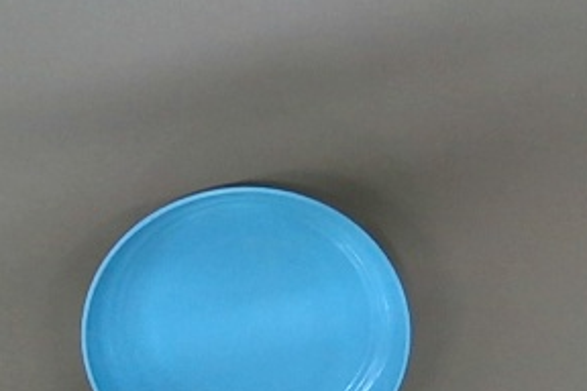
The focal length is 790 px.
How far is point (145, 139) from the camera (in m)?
0.464
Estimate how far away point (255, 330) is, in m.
0.493
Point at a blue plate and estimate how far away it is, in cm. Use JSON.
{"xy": [245, 326], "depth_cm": 49.2}
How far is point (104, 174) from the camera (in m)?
0.468
